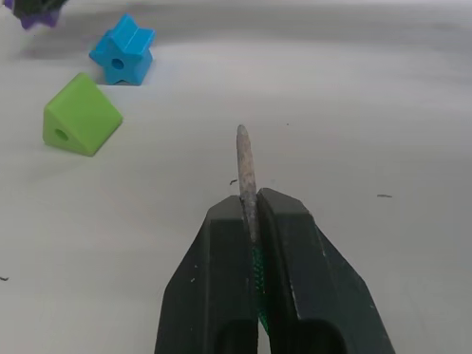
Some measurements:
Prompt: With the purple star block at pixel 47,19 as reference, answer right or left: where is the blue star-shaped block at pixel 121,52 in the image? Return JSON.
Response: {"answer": "right"}

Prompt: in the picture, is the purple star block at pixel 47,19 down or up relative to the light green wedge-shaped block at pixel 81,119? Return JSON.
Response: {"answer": "up"}

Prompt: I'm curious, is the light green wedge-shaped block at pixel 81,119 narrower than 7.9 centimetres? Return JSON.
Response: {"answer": true}

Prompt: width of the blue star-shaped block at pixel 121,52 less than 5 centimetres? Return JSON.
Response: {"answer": true}

